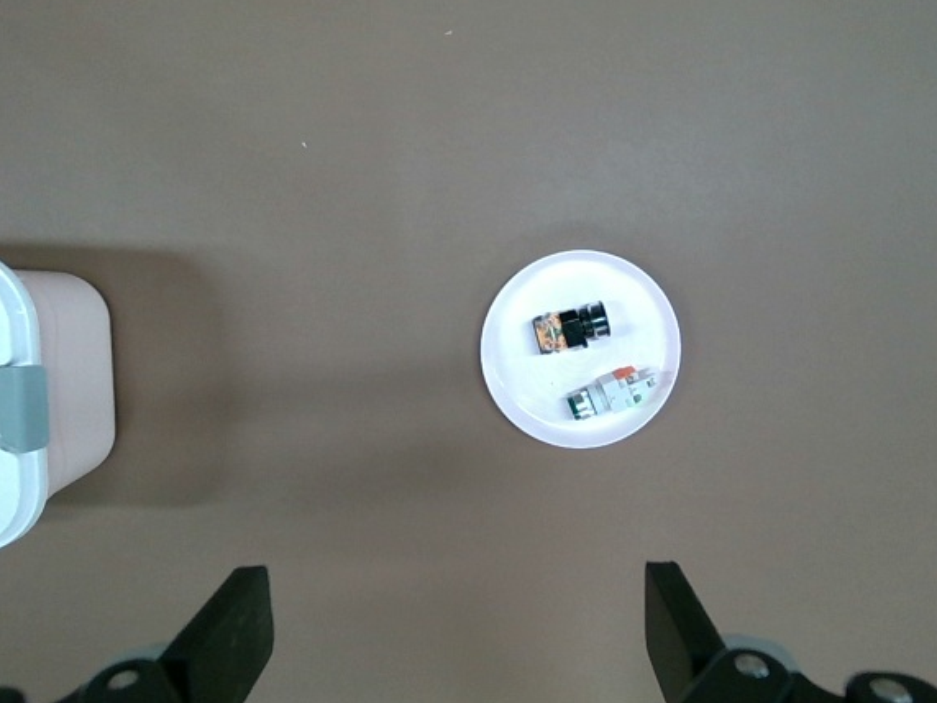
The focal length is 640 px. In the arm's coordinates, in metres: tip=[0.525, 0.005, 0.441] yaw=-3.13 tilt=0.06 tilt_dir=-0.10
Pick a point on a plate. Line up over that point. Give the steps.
Plate: at (530, 383)
Spot straight below the gripper: (510, 355)
Offset right in the picture ≈ 0.020 m
Offset up in the picture ≈ -0.027 m
Picture right, in the arm's axes = (cos(yaw), sin(yaw)) = (cos(-3.13), sin(-3.13)) = (-1.000, -0.012)
Picture up, in the arm's axes = (-sin(yaw), cos(yaw)) = (0.012, -1.000)
Move = offset right × picture right + offset up × picture up = 0.020 × (-1.000, -0.012) + (-0.027) × (0.012, -1.000) = (-0.020, 0.027) m
Goal = tip + move = (0.525, 0.005) + (-0.020, 0.027) = (0.505, 0.032) m
Distance to move = √((-0.020)² + 0.027²) = 0.034 m
Lined up to begin with (within 0.02 m)? 0.034 ≥ 0.02, so no
